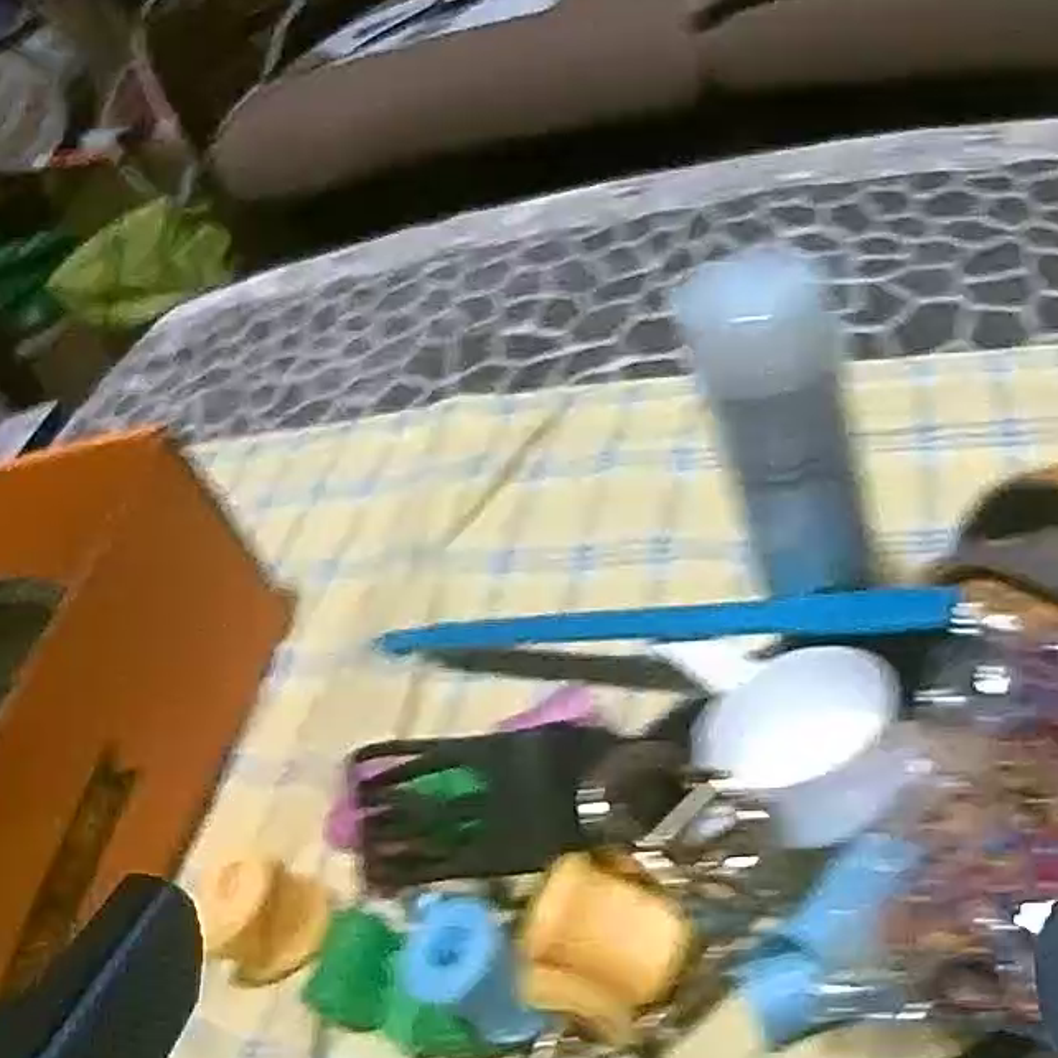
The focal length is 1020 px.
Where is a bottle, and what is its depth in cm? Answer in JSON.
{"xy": [767, 340], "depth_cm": 21.3}
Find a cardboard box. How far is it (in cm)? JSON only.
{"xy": [126, 712], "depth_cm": 28.0}
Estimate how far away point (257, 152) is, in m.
1.058
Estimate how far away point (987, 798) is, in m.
0.196
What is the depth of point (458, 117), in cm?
97.4
